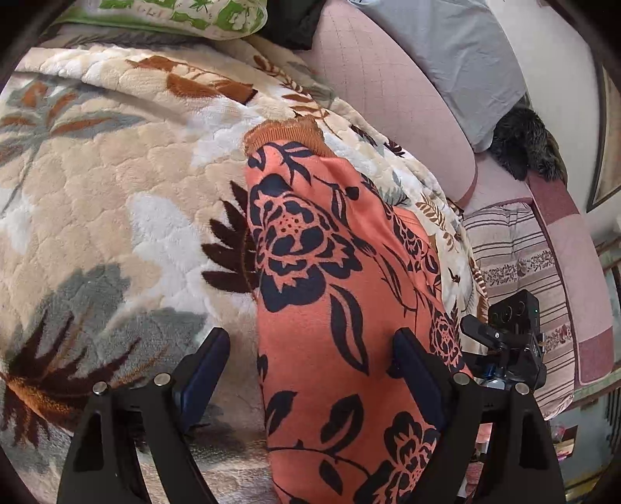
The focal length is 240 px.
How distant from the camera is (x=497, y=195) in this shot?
0.622 metres

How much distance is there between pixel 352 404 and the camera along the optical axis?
0.279 feet

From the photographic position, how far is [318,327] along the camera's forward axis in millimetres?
92

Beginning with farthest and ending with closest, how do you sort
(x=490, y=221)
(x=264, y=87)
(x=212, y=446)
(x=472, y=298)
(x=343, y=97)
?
1. (x=490, y=221)
2. (x=472, y=298)
3. (x=343, y=97)
4. (x=264, y=87)
5. (x=212, y=446)

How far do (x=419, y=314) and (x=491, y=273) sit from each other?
656 mm

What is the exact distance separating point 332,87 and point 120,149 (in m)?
0.351

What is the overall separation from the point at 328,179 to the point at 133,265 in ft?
0.401

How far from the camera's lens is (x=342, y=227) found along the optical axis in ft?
0.428

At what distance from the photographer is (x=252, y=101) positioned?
18.2 cm

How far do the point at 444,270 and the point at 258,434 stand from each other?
436 mm

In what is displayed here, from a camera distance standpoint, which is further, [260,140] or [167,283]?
[260,140]

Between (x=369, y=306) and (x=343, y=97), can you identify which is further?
(x=343, y=97)

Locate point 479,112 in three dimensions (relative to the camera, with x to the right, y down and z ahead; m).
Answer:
(0.507, -0.461, 0.458)

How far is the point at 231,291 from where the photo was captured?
13.1cm

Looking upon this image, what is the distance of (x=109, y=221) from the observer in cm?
9.1

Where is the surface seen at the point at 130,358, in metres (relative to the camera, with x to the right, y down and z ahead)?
(-0.082, 0.042, 0.081)

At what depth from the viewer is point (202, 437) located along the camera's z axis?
3.37 inches

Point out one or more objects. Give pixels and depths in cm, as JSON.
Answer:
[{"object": "leaf-print blanket", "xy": [117, 202], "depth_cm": 9.6}, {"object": "orange floral garment", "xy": [330, 295], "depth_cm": 9.7}]
